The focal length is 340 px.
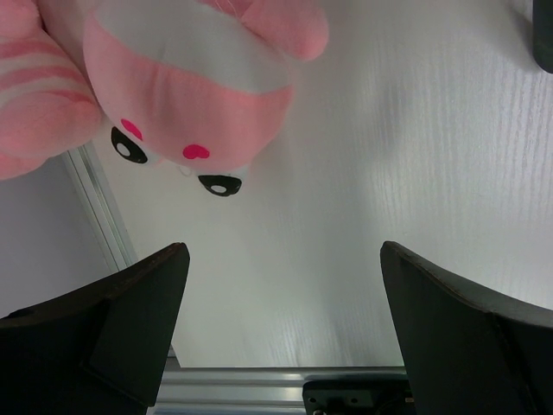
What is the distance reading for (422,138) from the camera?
0.734 ft

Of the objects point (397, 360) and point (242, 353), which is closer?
point (397, 360)

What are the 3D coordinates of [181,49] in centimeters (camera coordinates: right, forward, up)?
(-4.6, 15.4, 7.3)

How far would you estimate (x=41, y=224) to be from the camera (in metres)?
0.292

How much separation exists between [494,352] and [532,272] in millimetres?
232

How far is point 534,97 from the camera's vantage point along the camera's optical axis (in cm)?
20.3

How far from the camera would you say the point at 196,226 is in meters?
0.281

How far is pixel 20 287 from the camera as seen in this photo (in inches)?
10.78

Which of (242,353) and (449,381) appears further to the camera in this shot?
(242,353)

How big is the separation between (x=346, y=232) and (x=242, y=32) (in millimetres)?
158

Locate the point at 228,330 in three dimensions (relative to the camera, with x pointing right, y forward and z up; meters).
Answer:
(-0.050, 0.323, -0.118)

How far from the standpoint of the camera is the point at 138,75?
6.23 inches

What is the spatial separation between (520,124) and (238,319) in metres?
0.269

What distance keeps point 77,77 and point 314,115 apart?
15.7 cm

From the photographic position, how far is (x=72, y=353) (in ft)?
0.229

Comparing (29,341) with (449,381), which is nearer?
(29,341)

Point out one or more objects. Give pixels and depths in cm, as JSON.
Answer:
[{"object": "metal rail", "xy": [259, 380], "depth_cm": 34.4}]

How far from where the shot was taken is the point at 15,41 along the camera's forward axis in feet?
0.638
